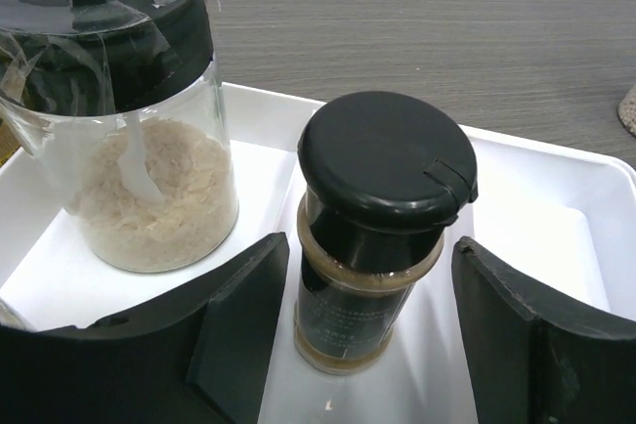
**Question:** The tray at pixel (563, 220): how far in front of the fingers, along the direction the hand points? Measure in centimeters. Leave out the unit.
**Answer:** 5.7

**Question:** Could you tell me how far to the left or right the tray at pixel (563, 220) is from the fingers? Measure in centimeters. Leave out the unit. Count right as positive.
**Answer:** 10.8

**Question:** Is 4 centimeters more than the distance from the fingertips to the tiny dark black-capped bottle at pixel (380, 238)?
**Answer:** no

